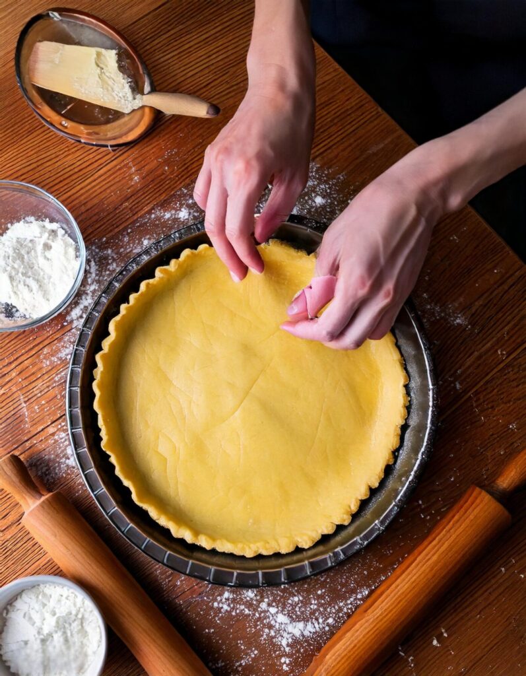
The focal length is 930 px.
the wooden spatula seen at x=102, y=81 size along longest axis (centimetres)	15.8
the wooden spatula seen at x=102, y=81 span across (centimetres)	4.6
d(the metal pie pan seen at x=215, y=559, the pie dough seen at x=243, y=408) (centimetres)	11.4
the pie dough seen at x=243, y=408 width (centimetres)	23.0
the pie dough seen at x=243, y=408 camera depth (centimetres)	69.6
the metal pie pan seen at x=215, y=559 width (centimetres)	28.1
